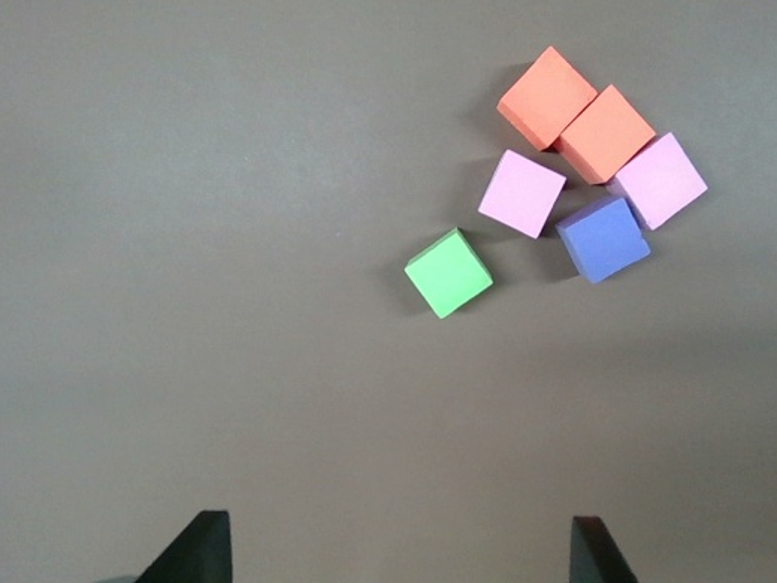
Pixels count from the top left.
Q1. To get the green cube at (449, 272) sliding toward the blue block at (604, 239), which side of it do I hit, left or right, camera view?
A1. Left.

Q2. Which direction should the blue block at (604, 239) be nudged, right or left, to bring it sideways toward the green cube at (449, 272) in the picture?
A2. Left.

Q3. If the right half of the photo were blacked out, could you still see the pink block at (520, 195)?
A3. No.

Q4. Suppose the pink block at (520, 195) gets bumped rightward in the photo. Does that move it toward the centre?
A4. No.

